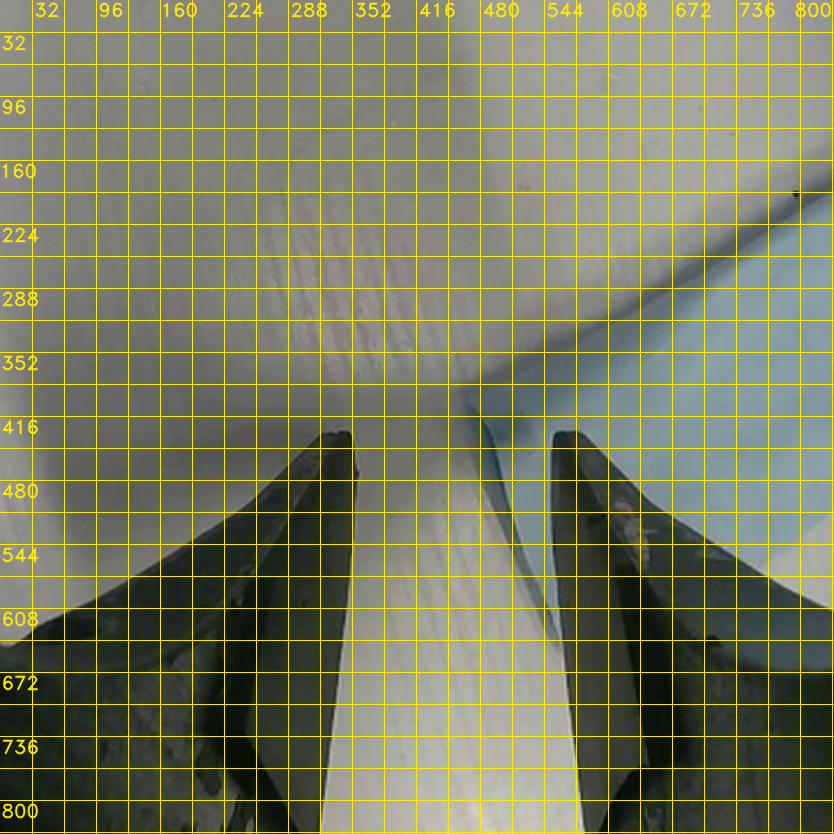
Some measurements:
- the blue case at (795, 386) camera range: 192 mm
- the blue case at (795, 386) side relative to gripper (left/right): right
